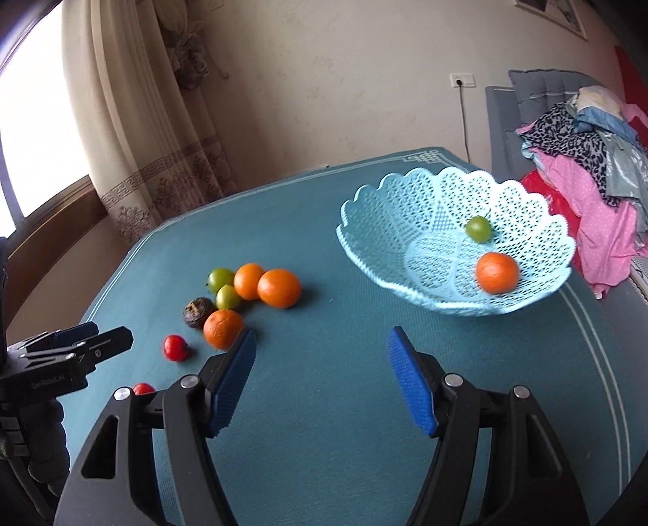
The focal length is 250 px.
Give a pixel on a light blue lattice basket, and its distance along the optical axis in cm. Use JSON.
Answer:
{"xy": [389, 211], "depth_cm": 26.7}

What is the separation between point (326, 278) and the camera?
0.261 meters

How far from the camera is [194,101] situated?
1060 mm

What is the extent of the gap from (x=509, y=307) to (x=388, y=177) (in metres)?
0.203

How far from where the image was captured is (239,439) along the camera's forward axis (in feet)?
0.488

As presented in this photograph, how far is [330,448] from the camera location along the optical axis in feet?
0.434

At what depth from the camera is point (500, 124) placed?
1.045 meters

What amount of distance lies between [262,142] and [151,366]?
1435mm

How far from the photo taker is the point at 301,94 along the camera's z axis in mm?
1170

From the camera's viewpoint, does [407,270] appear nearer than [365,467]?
No

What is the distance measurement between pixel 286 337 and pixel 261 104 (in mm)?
1449

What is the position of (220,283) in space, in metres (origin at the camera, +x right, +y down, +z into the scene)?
(-0.114, 0.018, 0.265)

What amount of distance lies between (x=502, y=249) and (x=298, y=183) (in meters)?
0.420

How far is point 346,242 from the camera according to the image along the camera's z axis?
0.625ft

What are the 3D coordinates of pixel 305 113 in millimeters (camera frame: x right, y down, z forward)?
(-91, -890, 1242)

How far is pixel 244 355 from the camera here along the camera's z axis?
0.099 metres

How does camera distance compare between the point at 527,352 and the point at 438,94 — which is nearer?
the point at 527,352

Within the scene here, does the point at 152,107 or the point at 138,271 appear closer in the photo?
the point at 138,271
